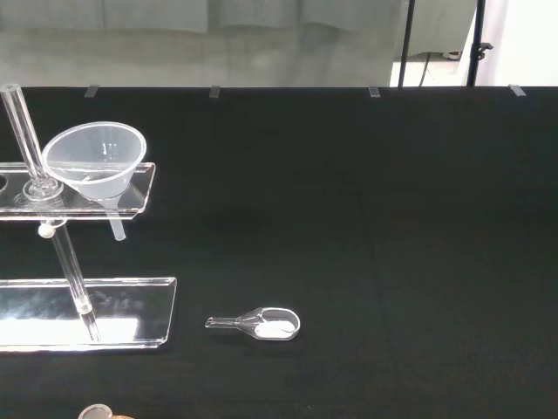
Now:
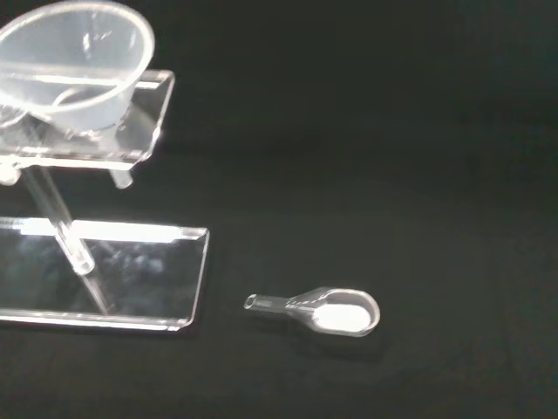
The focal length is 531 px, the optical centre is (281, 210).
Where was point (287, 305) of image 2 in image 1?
[235, 322]
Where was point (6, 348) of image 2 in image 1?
[28, 368]
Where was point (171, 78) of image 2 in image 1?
[154, 165]
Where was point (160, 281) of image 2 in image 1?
[142, 315]
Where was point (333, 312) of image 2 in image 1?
[269, 326]
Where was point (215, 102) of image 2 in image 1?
[178, 190]
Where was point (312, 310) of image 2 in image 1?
[253, 324]
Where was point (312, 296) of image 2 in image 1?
[252, 314]
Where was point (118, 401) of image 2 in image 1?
[115, 396]
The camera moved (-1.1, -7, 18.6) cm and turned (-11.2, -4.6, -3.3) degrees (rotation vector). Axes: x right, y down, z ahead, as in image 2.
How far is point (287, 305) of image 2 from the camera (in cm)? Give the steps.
Same point in image 1: (235, 322)
Lens distortion: small
Corrected for the turn = (235, 322) rotated by (11.2, 4.6, 3.3) degrees = (275, 215)
Parallax in y = 215 - 305 = -90 px
Pixels from centre = 215 - 210 = 5 px
Depth = (focal length × move down - pixels from centre × move ahead) / parallax = (531 × (-7) - 5 × 18.6) / (-90) = (-3717 - 93) / (-90) = -3810 / (-90) = 42.3 cm
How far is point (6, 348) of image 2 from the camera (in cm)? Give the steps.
Same point in image 1: (28, 368)
Lens distortion: small
Corrected for the turn = (28, 368) rotated by (11.2, 4.6, 3.3) degrees = (81, 244)
Parallax in y = 244 - 348 = -104 px
Pixels from centre = 244 - 210 = 34 px
Depth = (focal length × move down - pixels from centre × move ahead) / parallax = (531 × (-7) - 34 × 18.6) / (-104) = (-3717 - 632.4) / (-104) = -4349.4 / (-104) = 41.8 cm
